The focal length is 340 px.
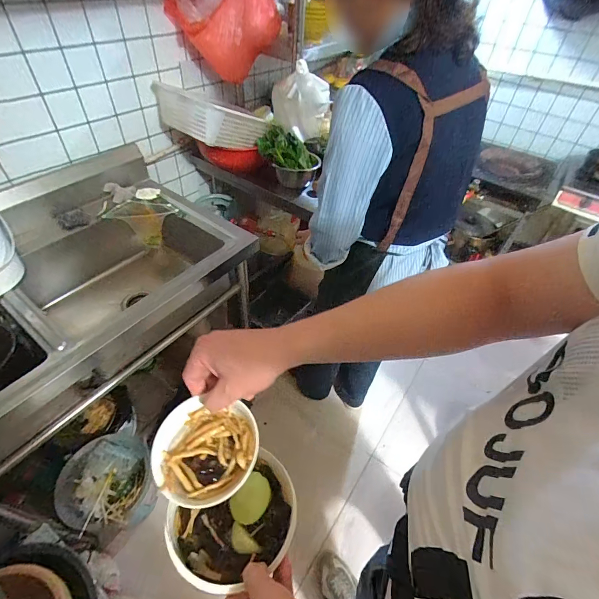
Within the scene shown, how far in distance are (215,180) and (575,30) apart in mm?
1844

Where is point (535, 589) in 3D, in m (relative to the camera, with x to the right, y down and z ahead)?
(0.133, 0.163, 0.192)

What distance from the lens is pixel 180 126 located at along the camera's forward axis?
114.3cm

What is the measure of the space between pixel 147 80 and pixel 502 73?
6.241 feet

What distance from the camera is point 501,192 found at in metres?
1.781

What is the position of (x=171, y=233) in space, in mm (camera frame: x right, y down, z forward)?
(-473, -244, 1255)

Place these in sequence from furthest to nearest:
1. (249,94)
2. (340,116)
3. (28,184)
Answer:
(249,94)
(28,184)
(340,116)

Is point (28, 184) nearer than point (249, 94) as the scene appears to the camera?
Yes

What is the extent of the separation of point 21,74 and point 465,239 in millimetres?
2242

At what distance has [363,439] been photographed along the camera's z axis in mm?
1523

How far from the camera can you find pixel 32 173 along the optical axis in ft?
3.387

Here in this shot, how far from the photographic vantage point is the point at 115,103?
1.121 m

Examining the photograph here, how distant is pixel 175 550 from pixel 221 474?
5.64 inches

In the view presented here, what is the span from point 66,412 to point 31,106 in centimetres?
85.4

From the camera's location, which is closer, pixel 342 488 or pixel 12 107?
pixel 12 107

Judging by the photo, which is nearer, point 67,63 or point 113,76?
point 67,63

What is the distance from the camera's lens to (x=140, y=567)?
1.113m

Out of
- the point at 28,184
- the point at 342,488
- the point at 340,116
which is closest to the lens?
the point at 340,116

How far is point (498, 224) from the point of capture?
2331 millimetres

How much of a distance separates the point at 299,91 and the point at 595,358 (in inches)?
49.92

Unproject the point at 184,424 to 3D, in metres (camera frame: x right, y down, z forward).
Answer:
(-0.136, 0.149, 0.405)

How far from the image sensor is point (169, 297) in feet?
3.539

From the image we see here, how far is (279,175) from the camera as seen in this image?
1.313m
